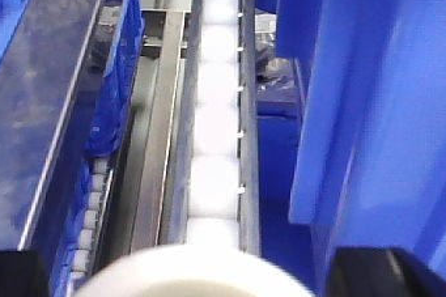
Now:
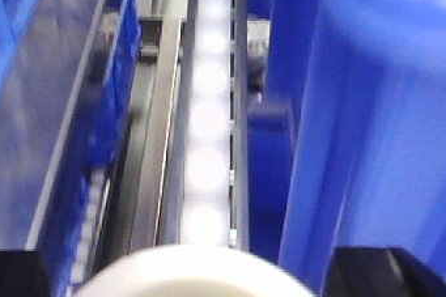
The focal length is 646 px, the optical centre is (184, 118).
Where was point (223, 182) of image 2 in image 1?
[231, 148]
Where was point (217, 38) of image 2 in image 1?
[225, 14]
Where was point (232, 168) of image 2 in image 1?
[240, 134]
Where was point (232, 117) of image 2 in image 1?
[240, 87]
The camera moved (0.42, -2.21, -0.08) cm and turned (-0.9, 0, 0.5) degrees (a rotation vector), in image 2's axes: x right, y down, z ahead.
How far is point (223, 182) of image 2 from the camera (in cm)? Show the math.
In image 1: (231, 148)
Lens distortion: small
Without the rotation = (231, 148) rotated by (0.9, 0, -0.5) degrees = (231, 137)
Disparity in y = 137 - 182 = -45 px
Pixels from centre = 137 - 118 = 19 px
Depth = (focal length * move down - pixels from centre * move ahead) / disparity = (646 * (-2.21) - 19 * (-0.08)) / (-45) = (-1427.66 - (-1.52)) / (-45) = -1426.14 / (-45) = 31.7 cm
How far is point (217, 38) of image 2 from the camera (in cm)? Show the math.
In image 1: (225, 14)
Lens distortion: small
Without the rotation = (225, 14) rotated by (0.9, 0, -0.5) degrees = (224, 3)
Disparity in y = 3 - 38 = -35 px
Pixels from centre = 3 - 118 = -115 px
Depth = (focal length * move down - pixels from centre * move ahead) / disparity = (646 * (-2.21) - (-115) * (-0.08)) / (-35) = (-1427.66 - 9.2) / (-35) = -1436.86 / (-35) = 41.1 cm
